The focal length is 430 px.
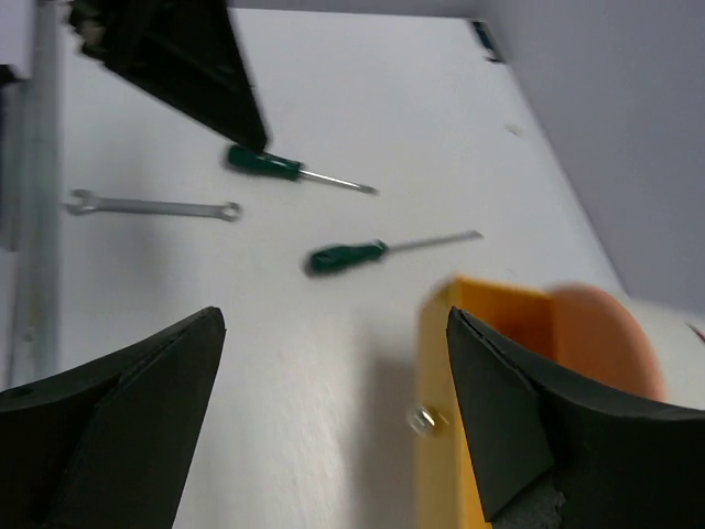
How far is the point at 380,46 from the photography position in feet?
2.33

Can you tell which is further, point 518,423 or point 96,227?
point 96,227

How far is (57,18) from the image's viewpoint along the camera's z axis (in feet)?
1.91

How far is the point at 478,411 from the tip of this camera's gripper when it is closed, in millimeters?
56

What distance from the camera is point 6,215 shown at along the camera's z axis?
0.45 meters

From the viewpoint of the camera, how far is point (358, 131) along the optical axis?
2.029 feet

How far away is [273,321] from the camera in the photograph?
47.2cm

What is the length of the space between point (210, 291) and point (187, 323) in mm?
361

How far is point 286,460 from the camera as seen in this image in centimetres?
41.7

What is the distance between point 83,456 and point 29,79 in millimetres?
632

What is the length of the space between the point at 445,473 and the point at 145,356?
0.26 meters

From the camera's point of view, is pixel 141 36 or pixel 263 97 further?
pixel 263 97

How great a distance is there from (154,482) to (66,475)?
0.113ft

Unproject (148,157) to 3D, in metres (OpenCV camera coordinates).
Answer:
(-0.250, -0.139, 0.523)

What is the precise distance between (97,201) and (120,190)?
0.03 metres

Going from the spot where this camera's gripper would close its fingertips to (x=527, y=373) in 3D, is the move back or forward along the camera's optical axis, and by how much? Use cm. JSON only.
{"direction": "back", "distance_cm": 5.9}

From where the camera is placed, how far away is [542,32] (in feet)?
2.31

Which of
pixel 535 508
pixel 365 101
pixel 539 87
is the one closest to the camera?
pixel 535 508

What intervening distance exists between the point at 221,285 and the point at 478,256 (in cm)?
32.8

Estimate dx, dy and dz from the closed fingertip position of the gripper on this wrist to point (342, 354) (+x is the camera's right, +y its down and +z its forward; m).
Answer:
(-0.006, 0.075, 0.325)

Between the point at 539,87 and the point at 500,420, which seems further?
the point at 539,87

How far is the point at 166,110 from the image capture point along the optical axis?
0.56m

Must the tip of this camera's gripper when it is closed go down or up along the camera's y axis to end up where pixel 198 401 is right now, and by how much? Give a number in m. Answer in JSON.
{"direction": "down", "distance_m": 0.023}

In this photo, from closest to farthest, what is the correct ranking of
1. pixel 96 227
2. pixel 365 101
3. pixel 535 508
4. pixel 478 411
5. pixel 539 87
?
pixel 535 508, pixel 478 411, pixel 96 227, pixel 365 101, pixel 539 87

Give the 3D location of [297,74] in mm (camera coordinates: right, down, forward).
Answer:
(-82, -293, 640)

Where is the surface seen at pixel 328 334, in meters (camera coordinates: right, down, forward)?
(-0.027, 0.070, 0.481)

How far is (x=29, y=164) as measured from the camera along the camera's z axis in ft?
1.58
